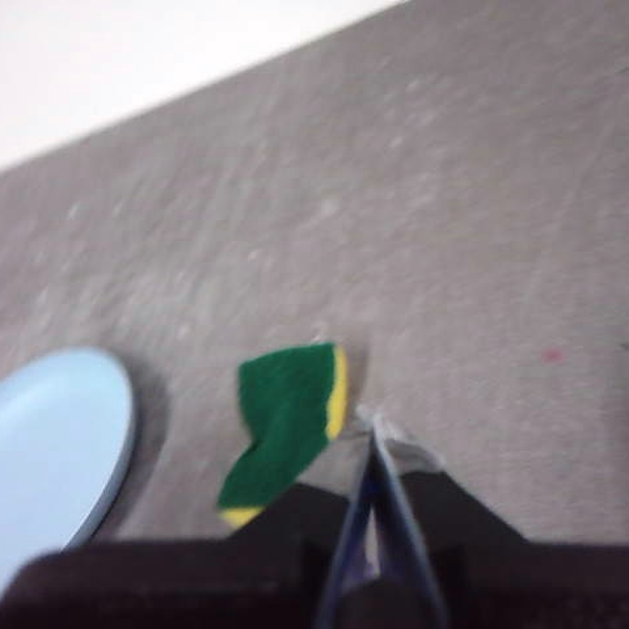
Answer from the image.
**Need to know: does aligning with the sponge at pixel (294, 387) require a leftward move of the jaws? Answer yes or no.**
Yes

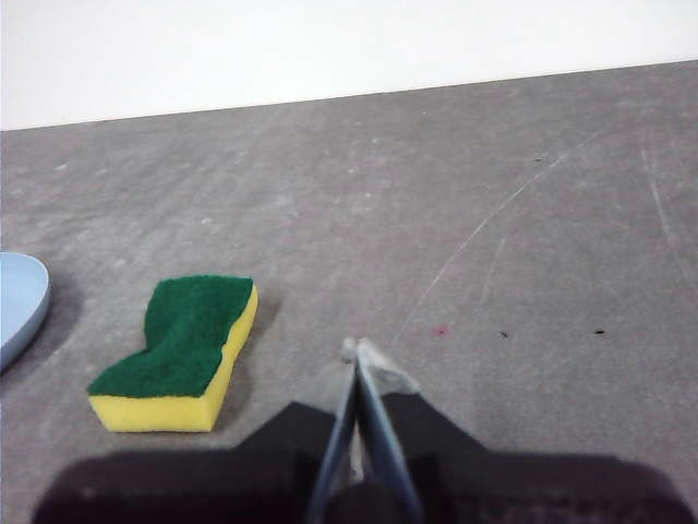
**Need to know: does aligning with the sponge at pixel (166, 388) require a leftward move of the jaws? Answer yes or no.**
Yes

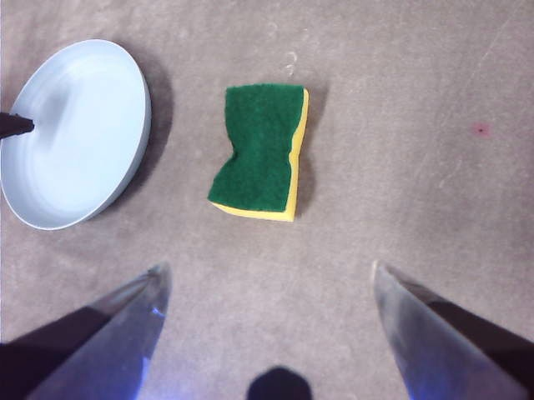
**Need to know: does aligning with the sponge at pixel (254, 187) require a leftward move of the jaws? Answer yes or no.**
Yes

